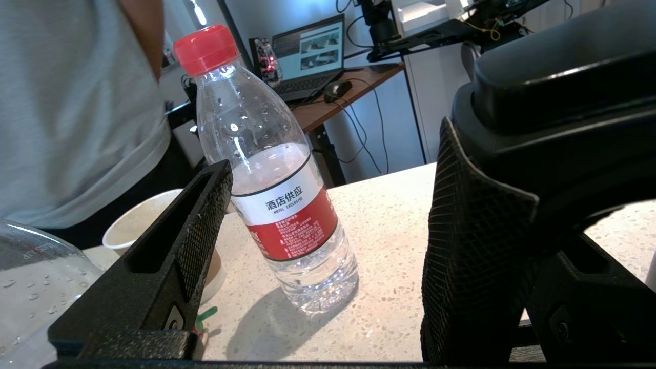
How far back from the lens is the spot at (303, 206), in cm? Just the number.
21.5

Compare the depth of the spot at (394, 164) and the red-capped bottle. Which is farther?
spot at (394, 164)

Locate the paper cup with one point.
(136, 225)

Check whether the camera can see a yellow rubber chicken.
No

